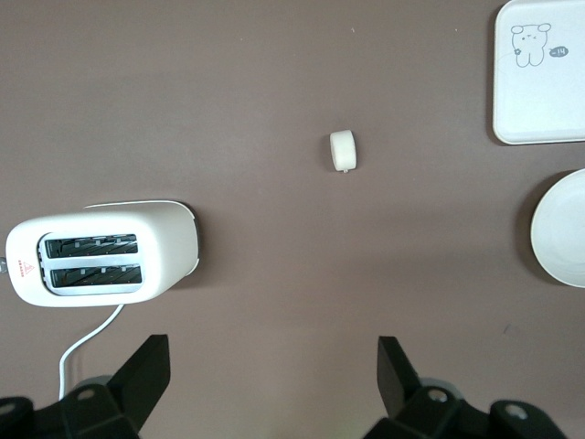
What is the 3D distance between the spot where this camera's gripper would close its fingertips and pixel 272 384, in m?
0.545

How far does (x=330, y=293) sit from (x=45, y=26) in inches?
25.81

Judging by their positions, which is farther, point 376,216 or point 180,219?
point 376,216

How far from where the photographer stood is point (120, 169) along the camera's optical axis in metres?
0.611

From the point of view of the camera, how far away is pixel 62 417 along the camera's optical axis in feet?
0.318

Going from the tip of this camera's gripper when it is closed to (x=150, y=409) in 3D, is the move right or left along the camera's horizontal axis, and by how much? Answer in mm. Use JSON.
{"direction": "left", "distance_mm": 44}

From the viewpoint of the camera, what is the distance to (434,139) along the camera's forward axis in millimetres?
583

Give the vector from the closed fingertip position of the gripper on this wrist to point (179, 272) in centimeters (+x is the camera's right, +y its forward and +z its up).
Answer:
(-16.6, 37.3, -1.2)

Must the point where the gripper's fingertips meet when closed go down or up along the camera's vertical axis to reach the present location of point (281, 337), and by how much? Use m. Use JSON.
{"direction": "down", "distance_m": 0.145}

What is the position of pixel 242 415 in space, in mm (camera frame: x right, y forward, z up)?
(-100, 666, -363)

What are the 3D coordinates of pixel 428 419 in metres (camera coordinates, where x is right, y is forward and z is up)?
(0.036, 0.095, -0.053)

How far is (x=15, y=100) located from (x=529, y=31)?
85.2cm

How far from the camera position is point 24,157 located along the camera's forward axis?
2.019ft

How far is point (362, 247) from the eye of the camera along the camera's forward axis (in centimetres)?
61.2

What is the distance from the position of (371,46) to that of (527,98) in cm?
26.4

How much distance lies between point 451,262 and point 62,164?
697 mm

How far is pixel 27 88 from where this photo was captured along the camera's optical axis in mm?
599

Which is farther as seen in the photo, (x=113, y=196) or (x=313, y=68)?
(x=113, y=196)

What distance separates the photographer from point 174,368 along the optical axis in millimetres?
658

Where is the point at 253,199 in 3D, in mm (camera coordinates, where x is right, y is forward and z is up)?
(-71, 609, 40)

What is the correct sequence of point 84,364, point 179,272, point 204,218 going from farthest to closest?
point 84,364 → point 204,218 → point 179,272

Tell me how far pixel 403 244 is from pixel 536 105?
30.5cm

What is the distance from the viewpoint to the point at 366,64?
22.48 inches

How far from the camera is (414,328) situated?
2.060 ft

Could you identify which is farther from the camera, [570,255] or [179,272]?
[570,255]

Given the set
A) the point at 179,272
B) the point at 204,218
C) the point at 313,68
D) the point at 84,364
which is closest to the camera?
the point at 179,272

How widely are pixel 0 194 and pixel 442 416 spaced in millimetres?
783
